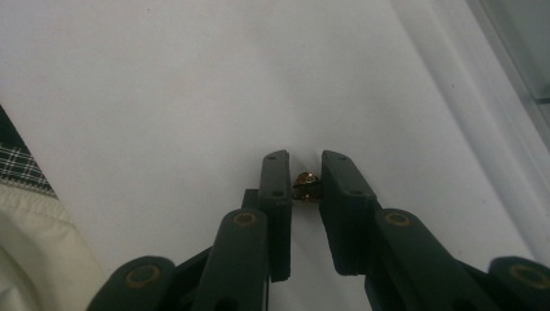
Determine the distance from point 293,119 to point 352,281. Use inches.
2.7
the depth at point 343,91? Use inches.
4.3
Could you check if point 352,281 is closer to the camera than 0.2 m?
yes
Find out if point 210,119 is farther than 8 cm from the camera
yes
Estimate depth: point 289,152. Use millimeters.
110
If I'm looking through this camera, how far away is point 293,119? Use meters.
0.110
